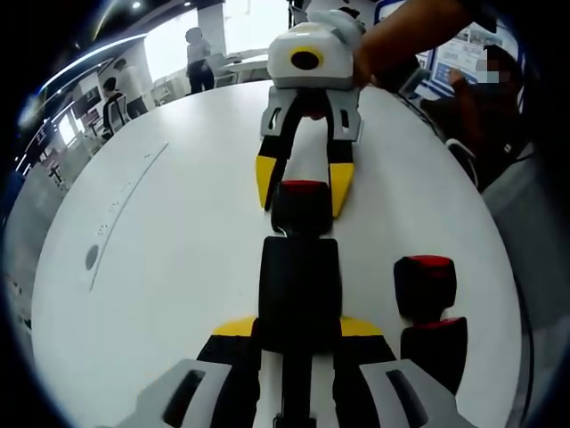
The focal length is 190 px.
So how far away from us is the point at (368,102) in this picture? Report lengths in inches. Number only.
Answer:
14.4
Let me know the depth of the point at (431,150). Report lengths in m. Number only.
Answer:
0.250
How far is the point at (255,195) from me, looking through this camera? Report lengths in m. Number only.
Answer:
0.187
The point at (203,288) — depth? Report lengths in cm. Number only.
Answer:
13.5
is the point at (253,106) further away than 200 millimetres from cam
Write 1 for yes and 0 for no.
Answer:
1
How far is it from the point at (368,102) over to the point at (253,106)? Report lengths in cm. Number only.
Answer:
27.8
